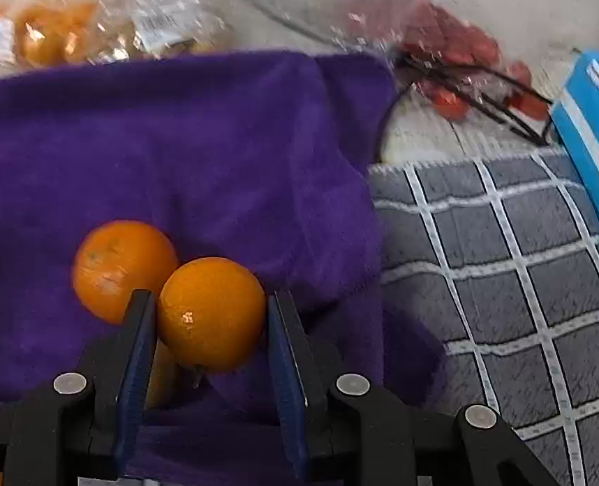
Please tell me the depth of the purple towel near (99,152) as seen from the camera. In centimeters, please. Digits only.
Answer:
21.9
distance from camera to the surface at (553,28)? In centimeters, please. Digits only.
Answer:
28.4
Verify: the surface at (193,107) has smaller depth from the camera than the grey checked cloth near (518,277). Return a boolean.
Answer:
false
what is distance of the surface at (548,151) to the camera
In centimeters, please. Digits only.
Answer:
22.9
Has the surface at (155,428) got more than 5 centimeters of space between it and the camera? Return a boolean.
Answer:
true
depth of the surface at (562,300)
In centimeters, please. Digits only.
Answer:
17.2
